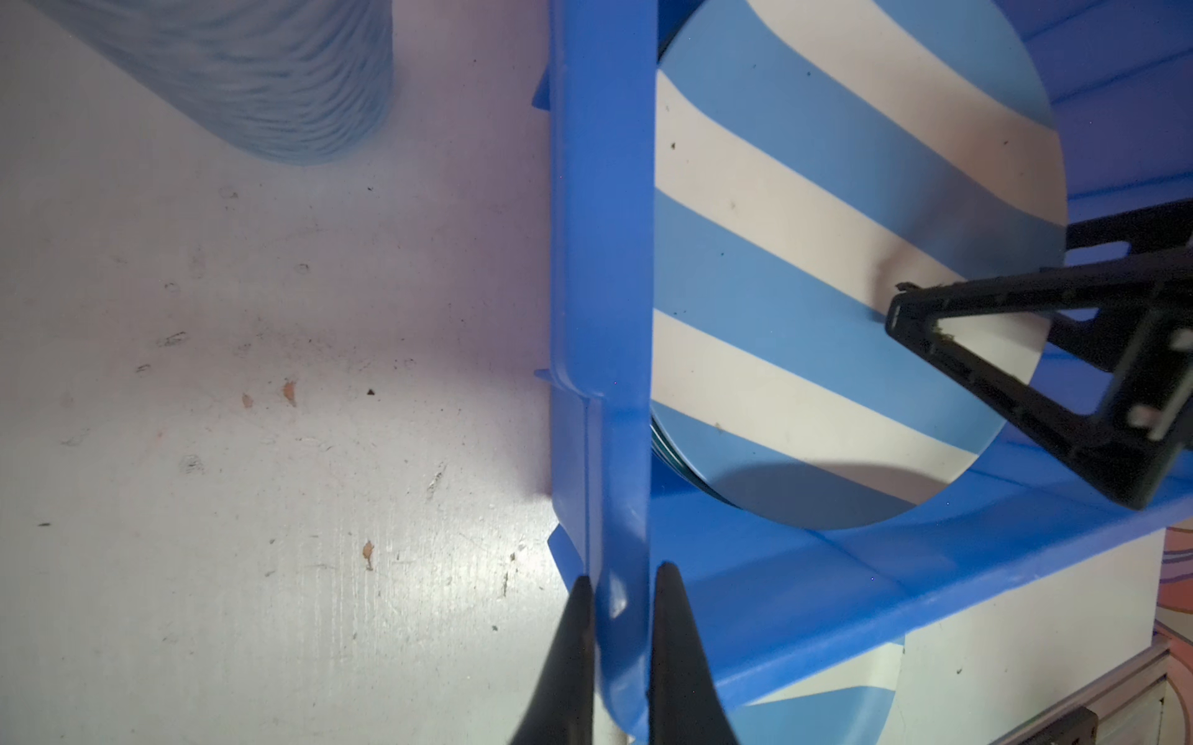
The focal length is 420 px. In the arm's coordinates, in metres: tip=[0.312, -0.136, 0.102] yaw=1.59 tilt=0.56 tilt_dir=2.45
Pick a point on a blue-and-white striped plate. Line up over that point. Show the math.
Blue-and-white striped plate: pixel (859, 146)
Spot straight below the gripper: (595, 607)
Gap right in the image ≈ 0.118 m
Gap up in the image ≈ 0.126 m
Image right, in the arm's axes = (cos(yaw), sin(yaw)) = (cos(1.59), sin(1.59)) = (-0.019, 1.000)
Image up, in the arm's axes = (-sin(yaw), cos(yaw)) = (-1.000, -0.019)
Move = gap right * image right + gap up * image up = 0.118 * (-0.019, 1.000) + 0.126 * (-1.000, -0.019) = (-0.128, 0.116) m
New position = tip + move = (0.312, -0.136) + (-0.128, 0.116) = (0.184, -0.020) m
Distance to move = sqrt((-0.128)^2 + 0.116^2) = 0.173 m
Already lined up (within 0.02 m)? 0.173 >= 0.02, so no
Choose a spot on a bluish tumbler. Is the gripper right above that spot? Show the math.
Bluish tumbler: pixel (275, 71)
Spot straight below the gripper: (595, 607)
Gap right in the image ≈ -0.062 m
Gap up in the image ≈ 0.109 m
Image right, in the arm's axes = (cos(yaw), sin(yaw)) = (cos(1.59), sin(1.59)) = (-0.019, 1.000)
Image up, in the arm's axes = (-sin(yaw), cos(yaw)) = (-1.000, -0.019)
Move = gap right * image right + gap up * image up = -0.062 * (-0.019, 1.000) + 0.109 * (-1.000, -0.019) = (-0.108, -0.064) m
New position = tip + move = (0.312, -0.136) + (-0.108, -0.064) = (0.204, -0.200) m
Distance to move = sqrt((-0.108)^2 + (-0.064)^2) = 0.126 m
Lined up (within 0.02 m)? 0.126 >= 0.02, so no
